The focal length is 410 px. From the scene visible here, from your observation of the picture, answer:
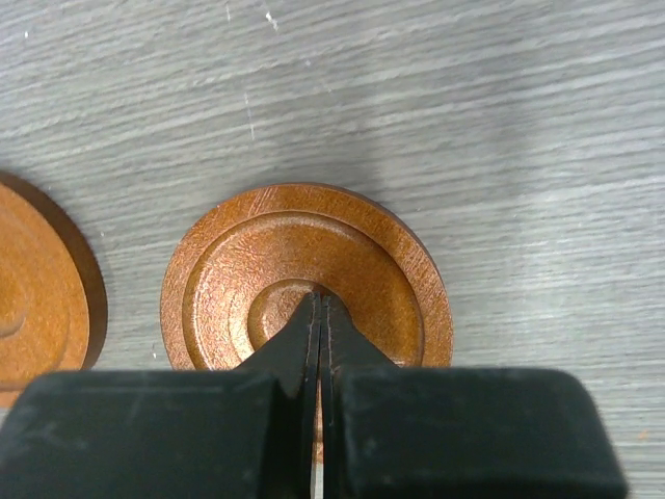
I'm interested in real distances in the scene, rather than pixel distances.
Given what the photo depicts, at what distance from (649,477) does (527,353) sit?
0.065 m

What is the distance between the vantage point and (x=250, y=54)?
0.452ft

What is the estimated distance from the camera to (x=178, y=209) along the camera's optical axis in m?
0.158

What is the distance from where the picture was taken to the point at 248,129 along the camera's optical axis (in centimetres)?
14.4

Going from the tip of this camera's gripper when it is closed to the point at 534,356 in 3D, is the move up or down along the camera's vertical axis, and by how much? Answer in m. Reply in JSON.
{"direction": "down", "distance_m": 0.019}

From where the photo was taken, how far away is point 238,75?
140 mm

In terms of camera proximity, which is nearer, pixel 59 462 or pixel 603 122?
pixel 59 462

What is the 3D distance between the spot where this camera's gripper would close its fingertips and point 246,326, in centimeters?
3.1

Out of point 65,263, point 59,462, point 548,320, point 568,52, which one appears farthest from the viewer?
point 65,263

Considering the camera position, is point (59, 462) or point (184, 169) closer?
point (59, 462)

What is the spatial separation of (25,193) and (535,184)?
19.0 centimetres

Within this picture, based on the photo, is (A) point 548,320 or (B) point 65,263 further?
(B) point 65,263

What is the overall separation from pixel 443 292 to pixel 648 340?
71 millimetres

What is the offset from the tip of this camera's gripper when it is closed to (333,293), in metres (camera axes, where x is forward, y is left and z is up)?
(0.001, -0.004, 0.003)

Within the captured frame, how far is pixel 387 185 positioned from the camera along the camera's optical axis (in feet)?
0.459

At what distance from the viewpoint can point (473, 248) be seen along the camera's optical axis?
140 millimetres

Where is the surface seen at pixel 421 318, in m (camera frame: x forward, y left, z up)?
(0.145, -0.033, -0.023)

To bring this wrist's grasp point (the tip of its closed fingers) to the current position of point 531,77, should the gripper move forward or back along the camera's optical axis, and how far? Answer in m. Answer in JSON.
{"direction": "back", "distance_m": 0.026}

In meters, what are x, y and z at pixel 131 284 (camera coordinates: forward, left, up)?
(0.170, 0.082, -0.013)

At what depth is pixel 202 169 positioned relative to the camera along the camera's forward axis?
15.2 centimetres

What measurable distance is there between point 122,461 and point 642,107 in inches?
6.02

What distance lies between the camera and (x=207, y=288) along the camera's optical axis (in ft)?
0.505

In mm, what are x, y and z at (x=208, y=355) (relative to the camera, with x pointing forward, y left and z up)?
(159, 46, -39)

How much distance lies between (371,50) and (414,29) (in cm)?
1.4

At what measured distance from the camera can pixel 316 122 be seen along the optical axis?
0.457ft

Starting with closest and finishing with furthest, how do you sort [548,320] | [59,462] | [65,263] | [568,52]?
[59,462] → [568,52] → [548,320] → [65,263]

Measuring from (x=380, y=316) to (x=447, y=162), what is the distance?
2.31 inches
